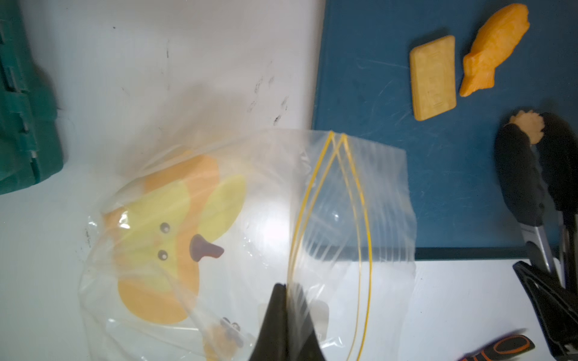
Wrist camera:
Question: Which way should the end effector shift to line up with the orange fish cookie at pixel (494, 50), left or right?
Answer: Right

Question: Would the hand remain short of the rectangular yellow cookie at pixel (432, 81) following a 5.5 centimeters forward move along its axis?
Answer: Yep

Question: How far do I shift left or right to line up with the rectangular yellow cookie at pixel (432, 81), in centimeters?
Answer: Right 12.2 centimeters

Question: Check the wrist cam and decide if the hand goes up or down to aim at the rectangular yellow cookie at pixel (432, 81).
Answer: Up

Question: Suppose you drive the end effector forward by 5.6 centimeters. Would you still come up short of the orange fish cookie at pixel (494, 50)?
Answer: Yep

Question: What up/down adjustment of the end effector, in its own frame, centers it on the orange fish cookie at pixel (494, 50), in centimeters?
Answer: Up 10.2 centimeters

